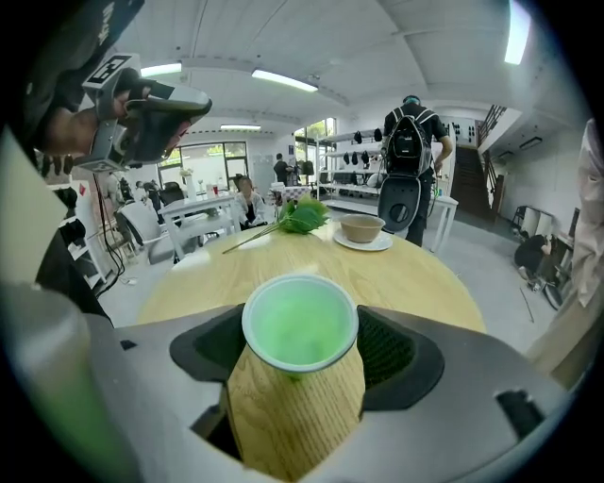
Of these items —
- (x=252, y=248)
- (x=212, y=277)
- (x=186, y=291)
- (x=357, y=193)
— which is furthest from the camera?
(x=357, y=193)

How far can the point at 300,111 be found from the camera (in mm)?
3330

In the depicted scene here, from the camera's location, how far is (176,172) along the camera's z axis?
12.282 feet

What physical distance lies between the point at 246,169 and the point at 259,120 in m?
2.128

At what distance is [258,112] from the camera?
3.142 meters

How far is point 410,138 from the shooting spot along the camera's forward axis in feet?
2.507

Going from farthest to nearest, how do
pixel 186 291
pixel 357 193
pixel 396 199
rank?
pixel 357 193 → pixel 396 199 → pixel 186 291

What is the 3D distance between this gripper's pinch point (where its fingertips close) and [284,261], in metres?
0.176

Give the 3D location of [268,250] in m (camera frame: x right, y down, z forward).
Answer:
(-0.077, 0.029, 0.323)

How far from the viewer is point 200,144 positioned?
3923 millimetres

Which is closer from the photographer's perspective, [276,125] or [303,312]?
[303,312]

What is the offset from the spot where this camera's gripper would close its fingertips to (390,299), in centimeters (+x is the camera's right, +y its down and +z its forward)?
(13.3, 3.5, 6.8)

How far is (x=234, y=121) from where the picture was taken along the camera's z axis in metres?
3.353

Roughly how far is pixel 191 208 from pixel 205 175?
4918mm

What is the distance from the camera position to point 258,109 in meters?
2.996

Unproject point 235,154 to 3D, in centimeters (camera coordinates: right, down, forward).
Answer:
(-259.3, -327.4, 479.4)

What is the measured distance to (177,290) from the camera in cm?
19.6

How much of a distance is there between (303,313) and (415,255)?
31.8cm

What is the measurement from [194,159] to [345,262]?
20.032ft

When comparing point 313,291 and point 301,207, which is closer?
point 313,291

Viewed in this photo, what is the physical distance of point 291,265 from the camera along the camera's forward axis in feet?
0.875

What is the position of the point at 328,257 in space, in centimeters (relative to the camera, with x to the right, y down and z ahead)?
(5.6, 3.9, 28.8)

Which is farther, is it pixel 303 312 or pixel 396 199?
pixel 396 199

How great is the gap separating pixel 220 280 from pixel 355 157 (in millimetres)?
3227

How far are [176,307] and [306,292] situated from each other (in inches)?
8.55

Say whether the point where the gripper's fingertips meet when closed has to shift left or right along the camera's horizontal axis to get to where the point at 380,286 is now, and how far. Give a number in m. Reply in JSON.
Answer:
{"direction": "right", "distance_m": 0.131}

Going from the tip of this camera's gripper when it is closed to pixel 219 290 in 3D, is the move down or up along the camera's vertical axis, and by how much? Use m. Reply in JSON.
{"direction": "down", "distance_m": 0.032}
